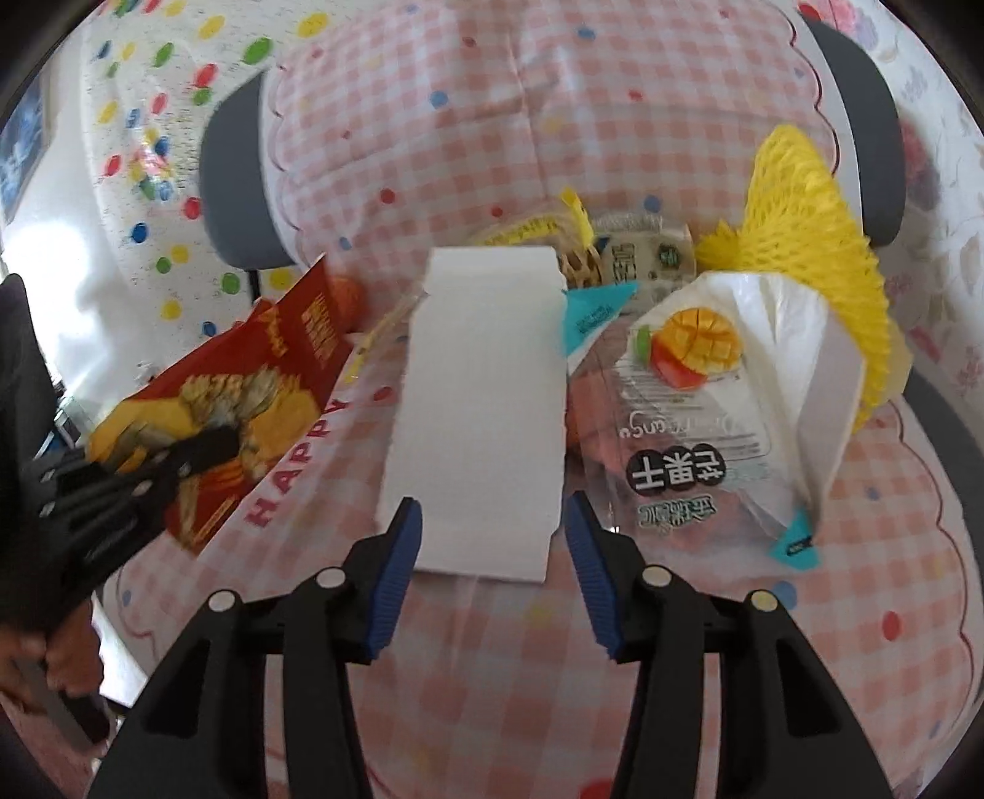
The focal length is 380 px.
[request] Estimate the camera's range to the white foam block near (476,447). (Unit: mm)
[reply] 160 millimetres
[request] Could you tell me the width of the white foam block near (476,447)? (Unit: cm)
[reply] 7.3 centimetres
